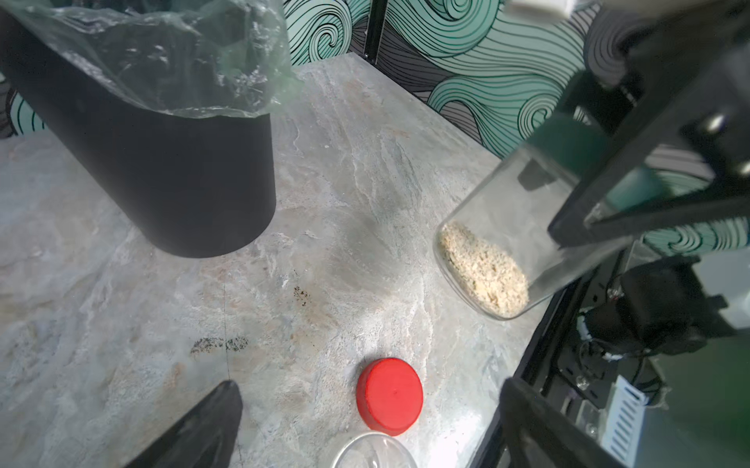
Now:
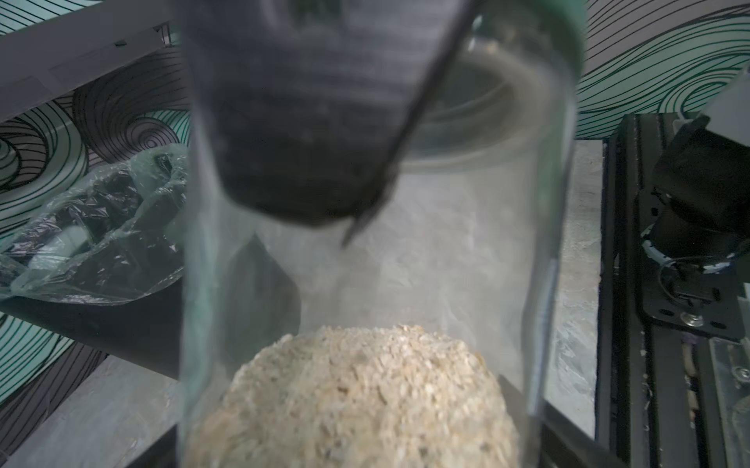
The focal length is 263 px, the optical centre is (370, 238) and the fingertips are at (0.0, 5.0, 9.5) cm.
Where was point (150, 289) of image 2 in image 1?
[175, 110]
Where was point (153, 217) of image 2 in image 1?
[218, 27]
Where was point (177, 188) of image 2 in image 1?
[253, 9]
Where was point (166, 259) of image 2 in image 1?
[208, 88]
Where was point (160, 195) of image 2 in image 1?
[235, 7]
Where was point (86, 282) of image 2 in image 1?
[109, 53]
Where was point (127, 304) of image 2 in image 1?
[140, 109]
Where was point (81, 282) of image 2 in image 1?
[102, 49]
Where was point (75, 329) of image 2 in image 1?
[49, 96]
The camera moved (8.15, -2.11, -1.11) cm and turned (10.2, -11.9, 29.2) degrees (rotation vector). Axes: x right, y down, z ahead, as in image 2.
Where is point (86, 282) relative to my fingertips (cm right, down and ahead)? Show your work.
Match in image 1: (109, 53)
Lens distortion: small
Corrected for the turn = (109, 53) rotated by (-10.2, 11.9, -29.2) degrees = (177, 240)
Parallax in x = 177 − 86 = 91 px
Pixels from centre = 177 − 370 = -193 px
Depth = (focal length × move right − pixels from centre × move ahead) ÷ parallax = (263 × 8.15 − (-193) × (-1.11)) ÷ 91 = (2143.45 − 214.23) ÷ 91 = 1929.22 ÷ 91 = 21.2 cm
Right of the camera ≈ -22.9 cm
Down from the camera ≈ 3.3 cm
Offset = (right, down, depth) − fingertips = (-22.9, 3.3, 21.2) − (0.0, 5.0, 9.5) = (-22.9, -1.7, 11.7) cm
If I closed now, would that point be between the fingertips? no
